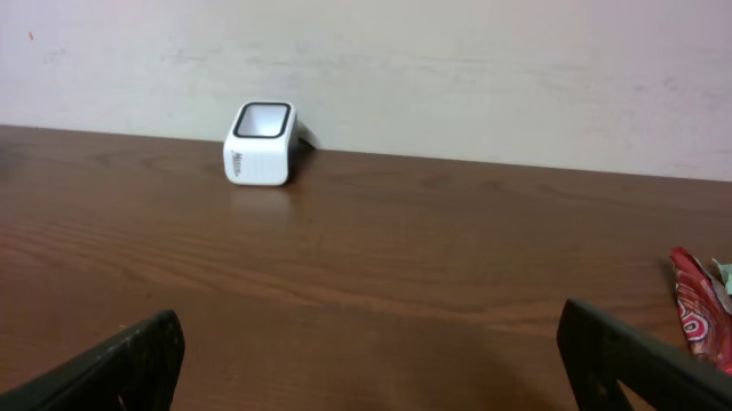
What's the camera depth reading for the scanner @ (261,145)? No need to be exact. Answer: Close to 48 centimetres.
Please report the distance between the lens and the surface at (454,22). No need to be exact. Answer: Close to 50 centimetres.
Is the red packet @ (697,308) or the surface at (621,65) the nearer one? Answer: It's the red packet @ (697,308).
